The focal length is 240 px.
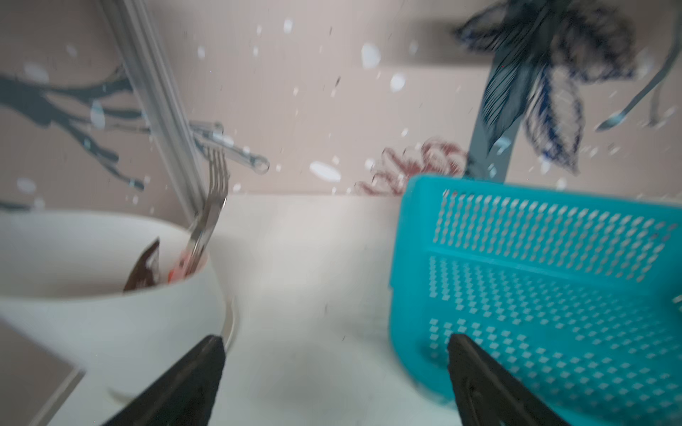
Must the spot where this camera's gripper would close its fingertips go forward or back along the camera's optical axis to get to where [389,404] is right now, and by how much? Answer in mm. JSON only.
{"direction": "forward", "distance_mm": 121}

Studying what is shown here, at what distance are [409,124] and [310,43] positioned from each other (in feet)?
0.648

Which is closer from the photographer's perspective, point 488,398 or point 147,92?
point 488,398

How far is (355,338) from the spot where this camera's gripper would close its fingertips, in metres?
0.188

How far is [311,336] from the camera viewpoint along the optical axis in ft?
0.871

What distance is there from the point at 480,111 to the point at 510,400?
0.444 meters

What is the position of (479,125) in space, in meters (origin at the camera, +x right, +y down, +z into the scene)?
(0.249, -0.138, 0.420)

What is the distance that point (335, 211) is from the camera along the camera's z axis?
45.4 centimetres

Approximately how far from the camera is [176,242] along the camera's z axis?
0.238m

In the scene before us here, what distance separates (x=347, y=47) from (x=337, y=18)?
34mm

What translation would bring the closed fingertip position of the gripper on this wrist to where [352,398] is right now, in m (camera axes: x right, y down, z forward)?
(0.013, 0.114, 0.125)

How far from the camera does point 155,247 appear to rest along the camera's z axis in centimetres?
21.8

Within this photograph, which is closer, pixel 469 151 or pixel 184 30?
pixel 184 30

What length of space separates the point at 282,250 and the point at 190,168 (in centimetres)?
21.2

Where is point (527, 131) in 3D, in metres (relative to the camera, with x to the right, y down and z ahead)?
(0.342, -0.130, 0.430)

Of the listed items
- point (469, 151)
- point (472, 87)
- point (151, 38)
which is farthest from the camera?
point (469, 151)

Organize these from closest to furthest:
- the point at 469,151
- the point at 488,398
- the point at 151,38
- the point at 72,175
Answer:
the point at 488,398, the point at 72,175, the point at 151,38, the point at 469,151

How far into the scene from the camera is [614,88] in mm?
394

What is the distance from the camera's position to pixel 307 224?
0.423 m

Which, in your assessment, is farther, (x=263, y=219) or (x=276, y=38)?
(x=263, y=219)

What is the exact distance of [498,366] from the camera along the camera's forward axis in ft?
0.247

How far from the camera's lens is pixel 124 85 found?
345 mm

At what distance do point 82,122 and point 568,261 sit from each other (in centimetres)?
64.5

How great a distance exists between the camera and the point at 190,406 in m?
0.076

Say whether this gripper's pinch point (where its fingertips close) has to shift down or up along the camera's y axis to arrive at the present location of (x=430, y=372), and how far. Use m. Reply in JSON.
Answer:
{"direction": "down", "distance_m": 0.050}

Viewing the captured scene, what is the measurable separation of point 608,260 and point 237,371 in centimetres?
45.4

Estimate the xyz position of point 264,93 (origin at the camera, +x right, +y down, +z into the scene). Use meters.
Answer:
(-0.121, -0.177, 0.390)
